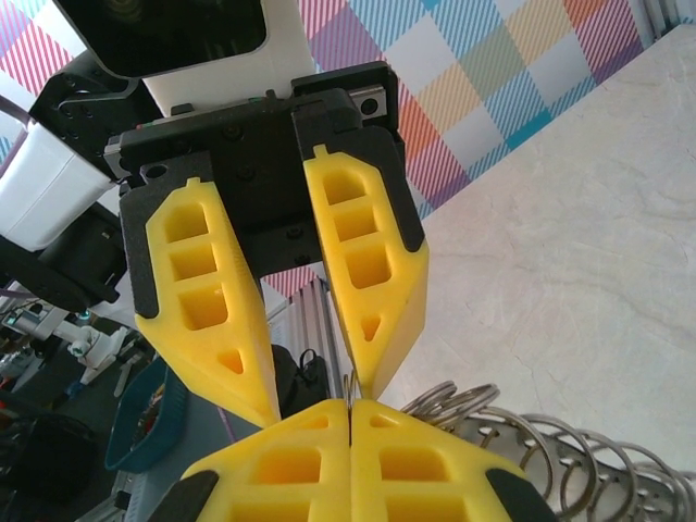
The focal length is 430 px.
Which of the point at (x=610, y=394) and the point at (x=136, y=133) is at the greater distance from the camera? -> point at (x=610, y=394)
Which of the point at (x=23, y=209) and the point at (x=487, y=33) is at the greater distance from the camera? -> point at (x=487, y=33)
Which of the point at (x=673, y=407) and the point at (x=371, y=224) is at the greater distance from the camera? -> point at (x=673, y=407)
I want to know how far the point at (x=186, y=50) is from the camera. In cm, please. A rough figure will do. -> 12
